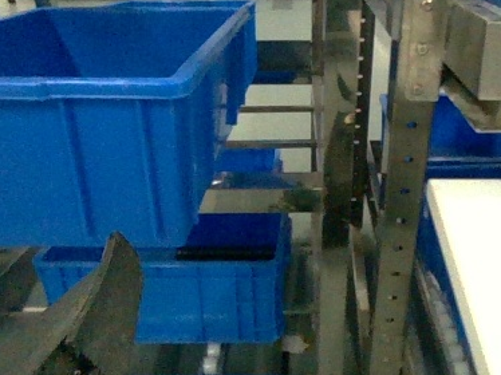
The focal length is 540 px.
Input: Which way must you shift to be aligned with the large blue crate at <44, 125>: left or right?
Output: Left
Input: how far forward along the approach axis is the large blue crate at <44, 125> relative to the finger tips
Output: Approx. 33.1 cm
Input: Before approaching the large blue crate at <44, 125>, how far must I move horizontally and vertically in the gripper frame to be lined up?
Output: Left by 24.8 cm, down by 15.4 cm
